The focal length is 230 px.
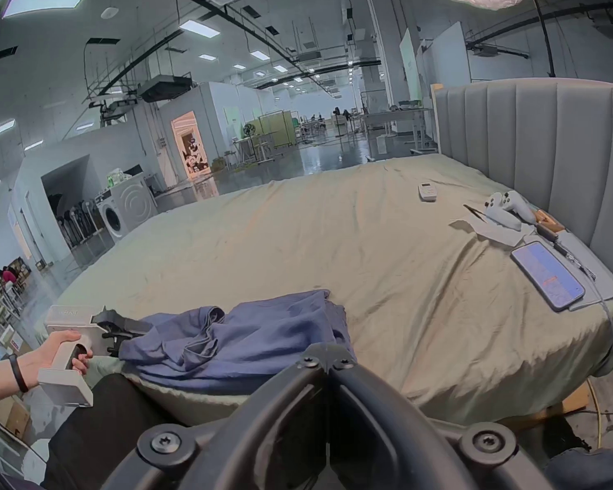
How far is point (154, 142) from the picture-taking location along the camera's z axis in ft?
21.687

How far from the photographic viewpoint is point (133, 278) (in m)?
0.655

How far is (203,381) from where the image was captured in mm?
260

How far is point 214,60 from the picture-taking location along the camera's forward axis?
5926mm

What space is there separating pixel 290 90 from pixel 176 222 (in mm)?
7387

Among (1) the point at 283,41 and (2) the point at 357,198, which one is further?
(1) the point at 283,41

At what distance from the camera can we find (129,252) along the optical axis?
921 mm

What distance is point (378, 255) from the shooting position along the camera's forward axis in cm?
45.2

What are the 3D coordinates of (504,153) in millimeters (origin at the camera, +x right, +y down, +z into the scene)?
(607, -289, 511)

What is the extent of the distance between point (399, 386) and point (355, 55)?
8502mm

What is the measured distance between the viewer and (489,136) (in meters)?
0.567

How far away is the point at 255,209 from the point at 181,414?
0.731m

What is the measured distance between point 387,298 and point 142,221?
10.617 feet

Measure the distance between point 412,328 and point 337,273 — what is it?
0.187m

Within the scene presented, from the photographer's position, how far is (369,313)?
1.088 ft

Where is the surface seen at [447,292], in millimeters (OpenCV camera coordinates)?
(221, 75, 317)

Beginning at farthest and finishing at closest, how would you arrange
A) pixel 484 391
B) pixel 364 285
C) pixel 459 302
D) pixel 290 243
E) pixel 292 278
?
pixel 290 243
pixel 292 278
pixel 364 285
pixel 459 302
pixel 484 391

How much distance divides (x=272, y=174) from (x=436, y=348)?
4.382 meters

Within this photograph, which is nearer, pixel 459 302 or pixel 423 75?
pixel 459 302

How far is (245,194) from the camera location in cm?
118.9

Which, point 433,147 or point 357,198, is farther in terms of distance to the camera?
point 433,147

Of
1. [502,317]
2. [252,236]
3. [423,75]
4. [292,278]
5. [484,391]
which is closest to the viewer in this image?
[484,391]

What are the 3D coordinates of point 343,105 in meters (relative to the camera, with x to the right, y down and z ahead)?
(1.090, -4.475, 6.554)
